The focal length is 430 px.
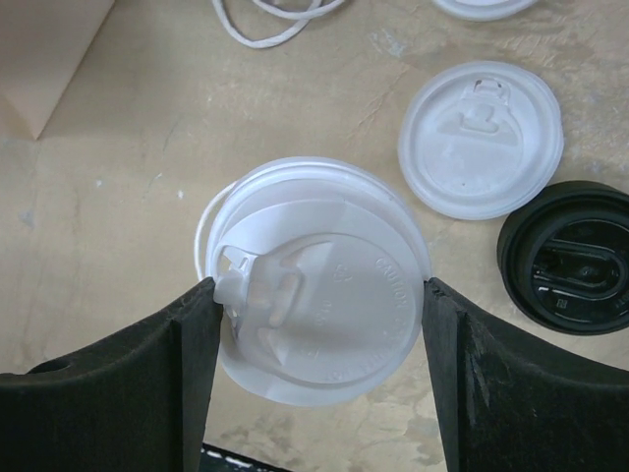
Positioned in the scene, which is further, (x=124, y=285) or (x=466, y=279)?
(x=124, y=285)

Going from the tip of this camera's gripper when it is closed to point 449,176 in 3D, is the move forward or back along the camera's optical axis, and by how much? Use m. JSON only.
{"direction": "forward", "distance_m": 0.120}

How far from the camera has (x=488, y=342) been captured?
87mm

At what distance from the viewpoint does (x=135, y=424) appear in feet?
0.256

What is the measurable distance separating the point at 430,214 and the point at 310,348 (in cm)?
16.9

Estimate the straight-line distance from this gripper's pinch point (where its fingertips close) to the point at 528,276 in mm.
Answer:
146

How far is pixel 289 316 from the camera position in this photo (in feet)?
0.462

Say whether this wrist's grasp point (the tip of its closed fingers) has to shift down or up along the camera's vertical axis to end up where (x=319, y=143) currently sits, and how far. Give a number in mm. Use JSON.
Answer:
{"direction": "up", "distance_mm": 80}

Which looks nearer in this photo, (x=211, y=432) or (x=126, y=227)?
(x=126, y=227)

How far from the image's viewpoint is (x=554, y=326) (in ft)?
0.803

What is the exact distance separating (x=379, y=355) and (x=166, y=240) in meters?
0.243

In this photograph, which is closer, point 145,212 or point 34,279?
point 145,212

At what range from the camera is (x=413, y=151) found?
268 millimetres

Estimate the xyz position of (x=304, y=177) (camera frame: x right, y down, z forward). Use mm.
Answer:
(-3, -18, 134)

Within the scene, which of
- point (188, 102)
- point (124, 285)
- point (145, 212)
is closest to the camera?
point (188, 102)

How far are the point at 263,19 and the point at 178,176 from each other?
0.126 metres

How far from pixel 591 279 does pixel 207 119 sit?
0.263 metres

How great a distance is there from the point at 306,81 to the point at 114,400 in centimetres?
24.7

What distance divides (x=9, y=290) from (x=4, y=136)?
158 millimetres

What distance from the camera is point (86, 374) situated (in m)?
0.068

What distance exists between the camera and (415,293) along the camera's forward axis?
13.9cm

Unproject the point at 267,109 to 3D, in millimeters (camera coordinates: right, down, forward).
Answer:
(-31, -85, 291)

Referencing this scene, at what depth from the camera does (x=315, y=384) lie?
0.149 m

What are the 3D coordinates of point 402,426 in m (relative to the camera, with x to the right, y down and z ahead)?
(0.071, 0.152, 0.336)

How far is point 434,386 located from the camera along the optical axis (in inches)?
5.02

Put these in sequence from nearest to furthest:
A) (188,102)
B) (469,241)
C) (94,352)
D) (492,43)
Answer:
(94,352) < (492,43) < (469,241) < (188,102)

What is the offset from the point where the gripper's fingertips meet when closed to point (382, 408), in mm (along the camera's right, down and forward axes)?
(52, 120, 187)
